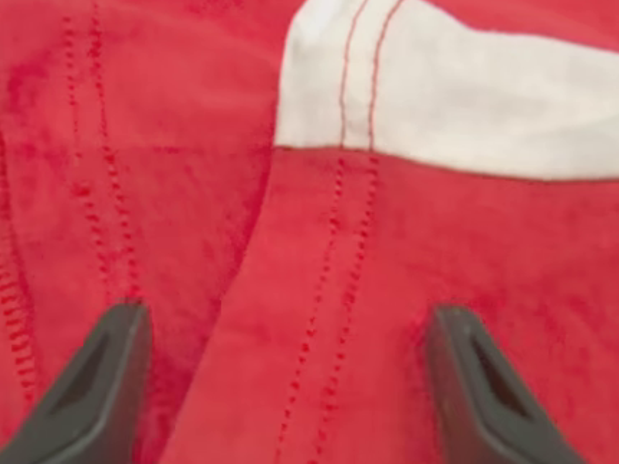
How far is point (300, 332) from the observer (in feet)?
0.34

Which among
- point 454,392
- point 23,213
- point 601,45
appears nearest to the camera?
point 454,392

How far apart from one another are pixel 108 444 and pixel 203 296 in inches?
1.37

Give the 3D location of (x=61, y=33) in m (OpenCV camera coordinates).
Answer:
(-0.048, -0.038, 0.135)

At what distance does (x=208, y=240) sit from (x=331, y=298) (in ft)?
0.08

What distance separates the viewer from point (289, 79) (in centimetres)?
12.5

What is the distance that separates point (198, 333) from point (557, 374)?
5.4 centimetres

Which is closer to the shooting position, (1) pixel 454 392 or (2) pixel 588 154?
(1) pixel 454 392

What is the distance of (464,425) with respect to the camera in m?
0.08

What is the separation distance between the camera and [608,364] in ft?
0.34

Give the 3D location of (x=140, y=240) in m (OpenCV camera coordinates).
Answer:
(-0.028, 0.001, 0.115)

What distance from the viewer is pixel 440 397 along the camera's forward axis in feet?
0.31

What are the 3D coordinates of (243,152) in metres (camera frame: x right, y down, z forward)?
(-0.012, -0.014, 0.124)

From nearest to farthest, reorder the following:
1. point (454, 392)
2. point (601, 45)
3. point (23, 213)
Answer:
1. point (454, 392)
2. point (23, 213)
3. point (601, 45)

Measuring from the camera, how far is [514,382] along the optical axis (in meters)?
0.09

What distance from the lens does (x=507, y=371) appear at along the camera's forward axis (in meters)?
0.09

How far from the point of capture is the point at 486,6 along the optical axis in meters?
0.15

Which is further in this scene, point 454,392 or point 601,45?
point 601,45

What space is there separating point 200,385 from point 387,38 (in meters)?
0.07

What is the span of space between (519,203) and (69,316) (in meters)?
0.07

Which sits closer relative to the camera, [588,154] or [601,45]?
[588,154]

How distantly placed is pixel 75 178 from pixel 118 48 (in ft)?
0.10

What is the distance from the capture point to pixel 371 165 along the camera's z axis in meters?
0.12
